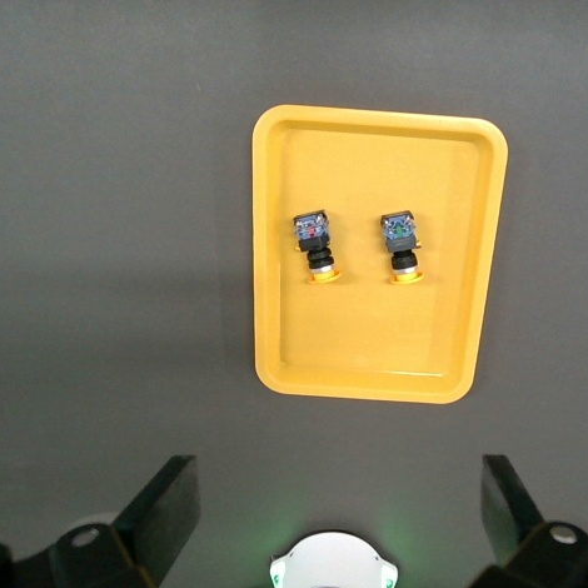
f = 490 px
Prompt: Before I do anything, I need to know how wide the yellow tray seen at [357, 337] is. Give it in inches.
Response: 10.4 inches.

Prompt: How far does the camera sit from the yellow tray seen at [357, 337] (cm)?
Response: 59.9 centimetres.

